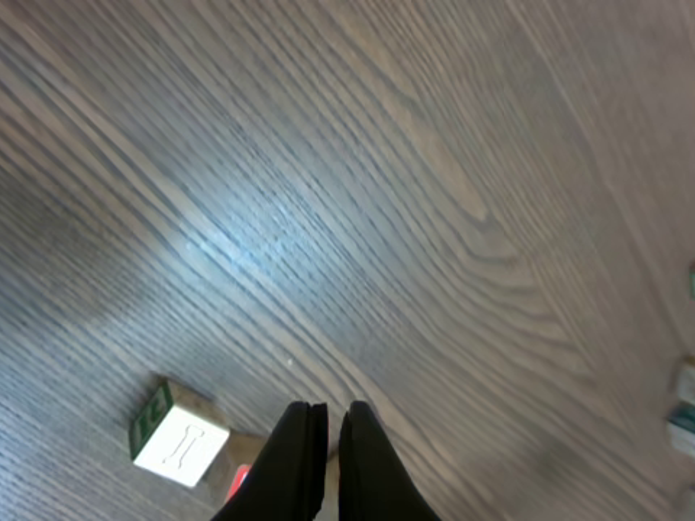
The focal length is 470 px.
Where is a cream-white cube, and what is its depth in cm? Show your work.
Position in the image: (178, 434)
Opposite edges: (142, 412), (212, 459)
Size in pixels = √((212 - 142)² + (459 - 412)²) = 84 px
Actual size ≈ 3.8 cm
Distance from the camera = focal length · actual size / size in pixels = 470 · 3.8 / 84 = 21.3 cm
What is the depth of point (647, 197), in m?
0.34
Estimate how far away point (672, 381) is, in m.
0.40
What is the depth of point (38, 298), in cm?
19.3
